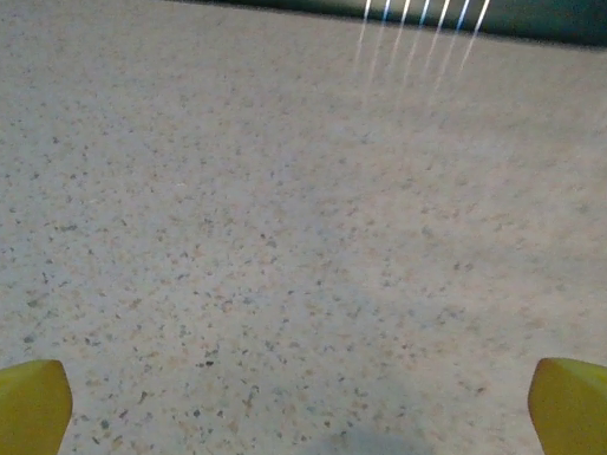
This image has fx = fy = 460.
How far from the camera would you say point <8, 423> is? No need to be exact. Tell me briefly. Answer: Roughly 76 mm.
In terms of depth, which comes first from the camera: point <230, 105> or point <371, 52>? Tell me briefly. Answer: point <230, 105>
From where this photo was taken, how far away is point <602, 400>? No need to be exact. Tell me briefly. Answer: Depth: 75 mm.
